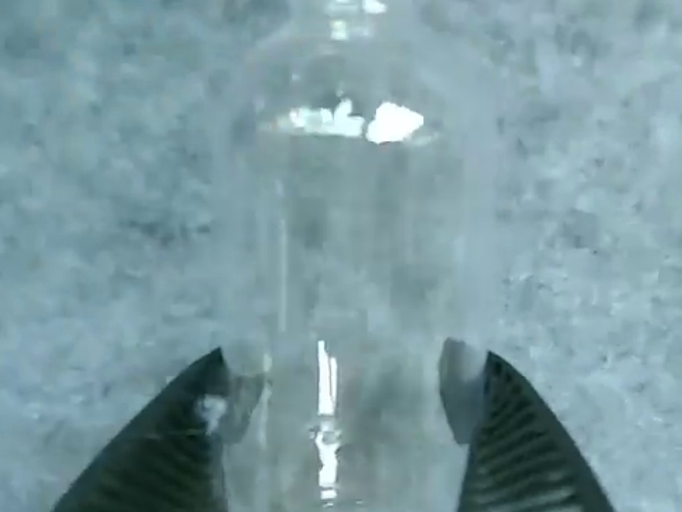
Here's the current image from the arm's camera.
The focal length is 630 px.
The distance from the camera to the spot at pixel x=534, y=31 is 0.106 m.
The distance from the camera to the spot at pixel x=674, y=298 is 0.121 m.
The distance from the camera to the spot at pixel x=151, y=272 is 0.124 m.
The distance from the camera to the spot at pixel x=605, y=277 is 0.120 m.
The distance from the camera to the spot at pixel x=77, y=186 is 0.118 m.
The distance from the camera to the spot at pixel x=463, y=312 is 0.118 m.
